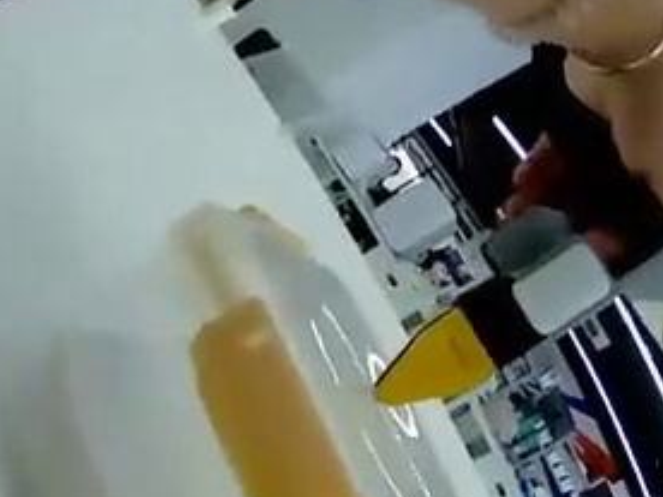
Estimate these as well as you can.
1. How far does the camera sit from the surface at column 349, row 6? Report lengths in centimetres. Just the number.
315
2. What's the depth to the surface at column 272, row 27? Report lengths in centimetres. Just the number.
328
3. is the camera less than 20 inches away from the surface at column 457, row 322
Yes.
